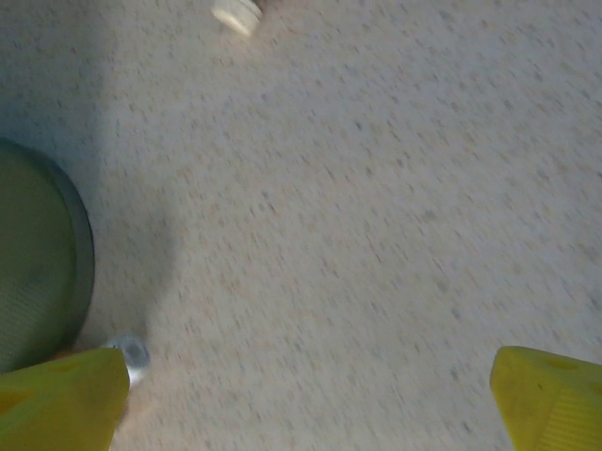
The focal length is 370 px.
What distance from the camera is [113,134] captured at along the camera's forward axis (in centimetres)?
29.1

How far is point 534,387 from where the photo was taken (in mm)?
77

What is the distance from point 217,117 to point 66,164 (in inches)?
5.48

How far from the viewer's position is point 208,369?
26.0cm

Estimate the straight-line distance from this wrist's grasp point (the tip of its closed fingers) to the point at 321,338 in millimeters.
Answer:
154

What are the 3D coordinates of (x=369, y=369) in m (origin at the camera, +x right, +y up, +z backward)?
(0.042, -0.089, -0.233)

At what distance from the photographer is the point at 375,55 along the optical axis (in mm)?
243

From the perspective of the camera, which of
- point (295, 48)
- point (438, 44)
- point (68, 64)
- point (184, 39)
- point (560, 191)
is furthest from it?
point (68, 64)

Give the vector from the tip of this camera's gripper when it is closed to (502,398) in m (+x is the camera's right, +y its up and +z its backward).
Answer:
(0.048, -0.007, 0.004)

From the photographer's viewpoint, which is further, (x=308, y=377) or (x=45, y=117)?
(x=45, y=117)

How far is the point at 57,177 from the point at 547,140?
0.346 metres

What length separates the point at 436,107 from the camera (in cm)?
23.1

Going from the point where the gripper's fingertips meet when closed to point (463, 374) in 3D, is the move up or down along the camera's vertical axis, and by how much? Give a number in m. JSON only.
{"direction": "down", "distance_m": 0.053}

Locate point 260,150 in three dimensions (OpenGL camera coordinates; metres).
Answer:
(-0.030, 0.055, -0.259)

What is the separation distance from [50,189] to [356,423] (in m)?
0.273

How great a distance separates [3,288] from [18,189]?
69mm

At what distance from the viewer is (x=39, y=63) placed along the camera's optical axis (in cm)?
31.3

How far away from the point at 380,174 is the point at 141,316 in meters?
0.203

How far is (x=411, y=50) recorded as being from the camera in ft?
0.778

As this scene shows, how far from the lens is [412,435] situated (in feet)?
0.738

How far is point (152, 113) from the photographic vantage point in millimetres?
282

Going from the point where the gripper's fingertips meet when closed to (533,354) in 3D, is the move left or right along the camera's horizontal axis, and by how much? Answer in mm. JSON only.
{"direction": "right", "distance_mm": 51}

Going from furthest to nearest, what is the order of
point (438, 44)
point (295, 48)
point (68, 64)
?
point (68, 64), point (295, 48), point (438, 44)

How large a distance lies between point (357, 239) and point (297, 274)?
47 mm

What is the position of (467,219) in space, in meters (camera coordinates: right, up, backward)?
(0.101, 0.006, -0.224)

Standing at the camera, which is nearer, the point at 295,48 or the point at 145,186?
the point at 295,48

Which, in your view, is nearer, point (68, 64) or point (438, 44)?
point (438, 44)
